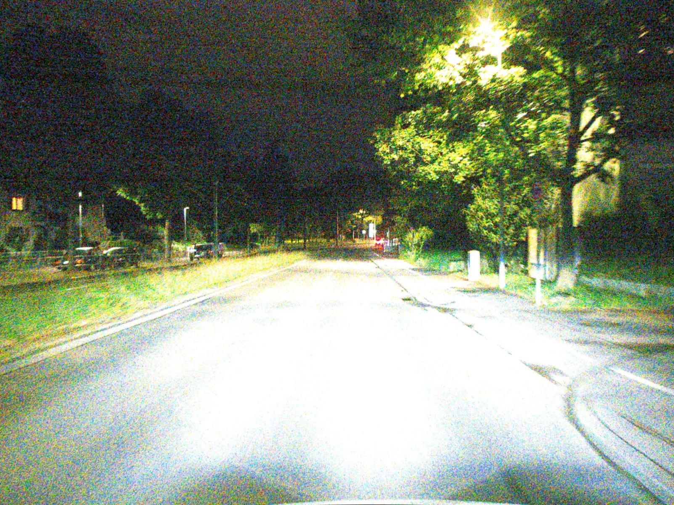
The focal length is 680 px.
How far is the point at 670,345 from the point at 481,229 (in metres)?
17.0

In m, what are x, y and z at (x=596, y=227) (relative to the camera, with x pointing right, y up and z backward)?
(8.14, 0.75, -20.98)

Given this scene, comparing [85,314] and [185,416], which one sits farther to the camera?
[85,314]

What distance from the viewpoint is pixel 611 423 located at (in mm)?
5531

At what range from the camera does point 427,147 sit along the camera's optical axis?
2729cm

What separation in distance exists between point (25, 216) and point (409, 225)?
36015 mm

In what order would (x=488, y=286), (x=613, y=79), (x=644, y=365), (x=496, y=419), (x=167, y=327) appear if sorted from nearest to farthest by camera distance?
1. (x=496, y=419)
2. (x=644, y=365)
3. (x=167, y=327)
4. (x=613, y=79)
5. (x=488, y=286)

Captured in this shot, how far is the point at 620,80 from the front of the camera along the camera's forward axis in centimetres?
1491

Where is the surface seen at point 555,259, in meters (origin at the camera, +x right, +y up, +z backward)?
(7.45, -0.22, -22.85)

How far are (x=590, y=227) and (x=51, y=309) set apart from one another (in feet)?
52.5

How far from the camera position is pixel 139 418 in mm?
6067

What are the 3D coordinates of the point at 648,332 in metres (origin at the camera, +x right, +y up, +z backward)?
(5.28, -1.29, -11.28)

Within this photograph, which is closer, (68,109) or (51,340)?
(51,340)

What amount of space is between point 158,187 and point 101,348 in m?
45.6

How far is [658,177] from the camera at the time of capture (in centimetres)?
2246

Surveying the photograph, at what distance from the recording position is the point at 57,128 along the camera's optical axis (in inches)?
1347

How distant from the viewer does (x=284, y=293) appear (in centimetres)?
2076

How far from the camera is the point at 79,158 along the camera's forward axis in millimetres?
34850

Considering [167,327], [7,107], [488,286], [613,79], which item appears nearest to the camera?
[167,327]

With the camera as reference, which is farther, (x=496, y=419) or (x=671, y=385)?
(x=671, y=385)

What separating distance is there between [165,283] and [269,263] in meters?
21.7

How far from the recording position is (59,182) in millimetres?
34865

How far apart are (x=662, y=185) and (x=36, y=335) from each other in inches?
782
